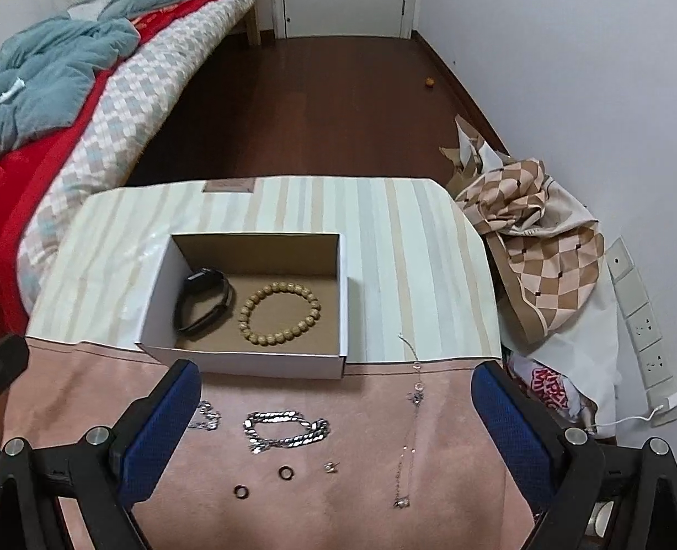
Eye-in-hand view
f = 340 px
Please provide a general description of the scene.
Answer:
An open box containing a black wristband and a beaded bracelet rests on a cloth-covered surface. Several pieces of jewelry, including silver-colored chains and small dark rings, are laid out in front of it. A bed stands to the left, and a white wall with electrical sockets is on the right.
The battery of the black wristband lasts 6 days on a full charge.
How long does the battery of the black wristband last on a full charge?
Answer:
The battery of the black wristband lasts 6 days on a full charge.
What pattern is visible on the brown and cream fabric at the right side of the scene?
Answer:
The fabric has a checkered pattern.
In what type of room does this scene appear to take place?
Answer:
A bedroom
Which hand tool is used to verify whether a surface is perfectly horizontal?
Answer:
A spirit level
Which is at a greater distance from the camera, the tabletop at [283, 528] or the point at [616, 273]?
Answer:
the point at [616, 273]
